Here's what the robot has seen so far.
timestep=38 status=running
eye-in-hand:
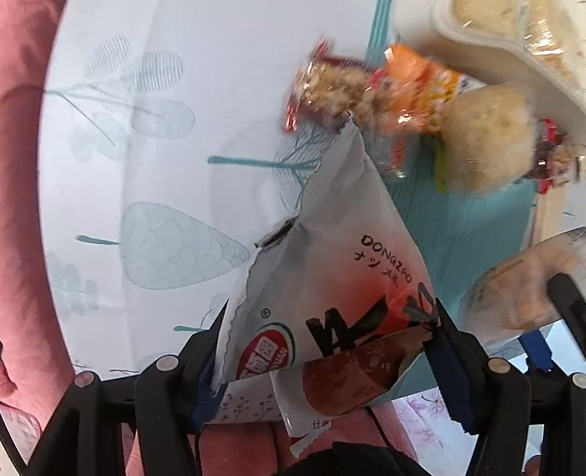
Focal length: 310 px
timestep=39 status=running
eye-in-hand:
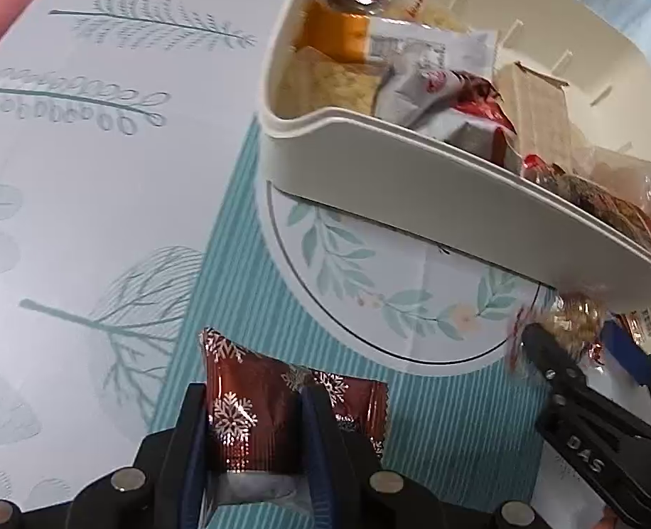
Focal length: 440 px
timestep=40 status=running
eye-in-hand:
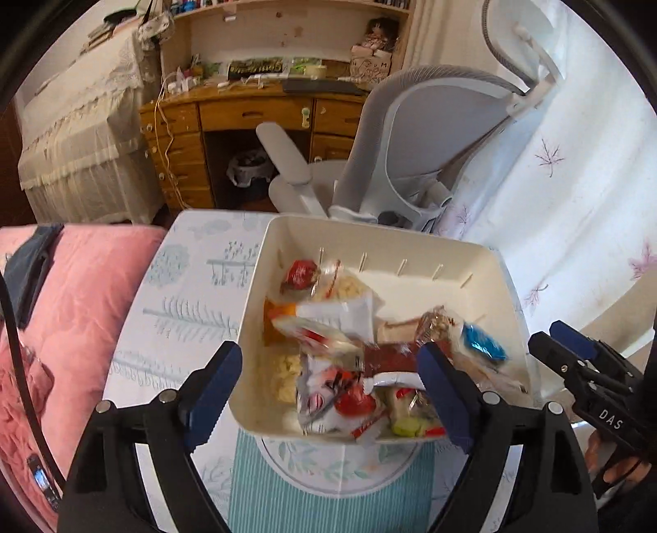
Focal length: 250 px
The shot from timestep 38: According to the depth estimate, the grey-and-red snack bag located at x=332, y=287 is 8 centimeters from the camera.
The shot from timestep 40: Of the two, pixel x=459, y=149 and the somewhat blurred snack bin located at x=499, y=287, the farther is pixel x=459, y=149.
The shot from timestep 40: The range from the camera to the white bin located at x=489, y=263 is 31 centimeters.
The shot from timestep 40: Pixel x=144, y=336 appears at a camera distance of 27 centimeters.
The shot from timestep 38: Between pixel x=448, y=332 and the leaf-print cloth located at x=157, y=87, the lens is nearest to pixel x=448, y=332.
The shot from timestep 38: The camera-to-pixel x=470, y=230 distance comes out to 25 centimeters.
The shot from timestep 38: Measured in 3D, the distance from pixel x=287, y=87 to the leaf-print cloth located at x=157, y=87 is 8 centimeters.
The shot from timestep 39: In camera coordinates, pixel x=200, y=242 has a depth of 22 centimeters.
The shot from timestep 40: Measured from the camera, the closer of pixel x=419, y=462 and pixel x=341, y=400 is pixel x=341, y=400.
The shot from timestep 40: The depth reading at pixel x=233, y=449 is 21 centimeters.
